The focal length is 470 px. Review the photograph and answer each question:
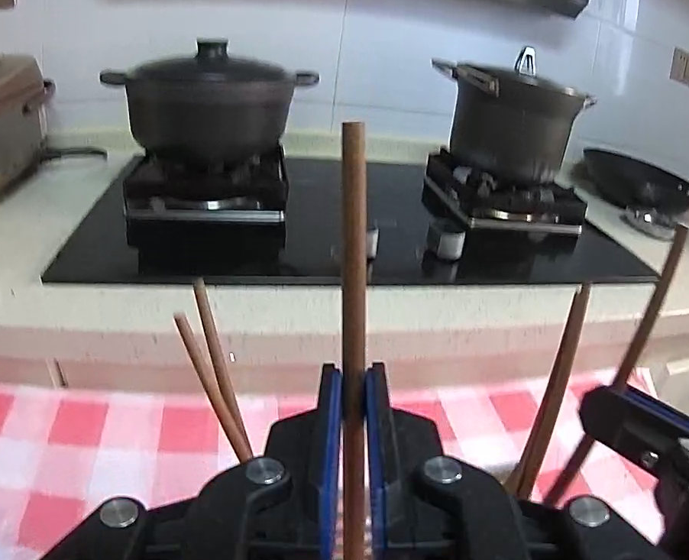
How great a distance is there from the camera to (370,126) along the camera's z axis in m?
0.926

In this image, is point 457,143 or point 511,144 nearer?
point 511,144

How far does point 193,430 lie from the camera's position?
0.407m

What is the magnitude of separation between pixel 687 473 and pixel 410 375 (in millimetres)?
387

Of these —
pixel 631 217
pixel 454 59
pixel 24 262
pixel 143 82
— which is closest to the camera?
pixel 24 262

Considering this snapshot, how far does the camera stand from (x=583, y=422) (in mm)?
149

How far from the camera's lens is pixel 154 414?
0.416 meters

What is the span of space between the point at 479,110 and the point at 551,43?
1.534 feet

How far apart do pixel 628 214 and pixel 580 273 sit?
13.44 inches

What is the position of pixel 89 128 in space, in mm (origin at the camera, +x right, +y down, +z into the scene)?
(-514, -299, 815)

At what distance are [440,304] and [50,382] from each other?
413 mm

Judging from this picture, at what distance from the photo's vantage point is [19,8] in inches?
25.60

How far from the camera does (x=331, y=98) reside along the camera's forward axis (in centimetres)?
88.2

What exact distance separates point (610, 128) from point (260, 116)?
920 millimetres

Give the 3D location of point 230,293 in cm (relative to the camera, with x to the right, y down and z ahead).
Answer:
(-10.9, 1.3, 44.0)

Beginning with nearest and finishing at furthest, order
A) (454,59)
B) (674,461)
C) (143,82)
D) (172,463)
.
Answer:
(674,461) < (172,463) < (143,82) < (454,59)

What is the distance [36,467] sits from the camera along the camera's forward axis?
1.082ft

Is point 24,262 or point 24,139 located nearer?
point 24,262

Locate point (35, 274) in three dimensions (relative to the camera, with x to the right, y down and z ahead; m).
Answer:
(-0.329, -0.003, 0.425)

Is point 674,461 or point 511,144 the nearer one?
point 674,461

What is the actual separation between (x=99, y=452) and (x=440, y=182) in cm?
61.6

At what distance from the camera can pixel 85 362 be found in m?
0.401

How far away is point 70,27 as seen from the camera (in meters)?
0.703
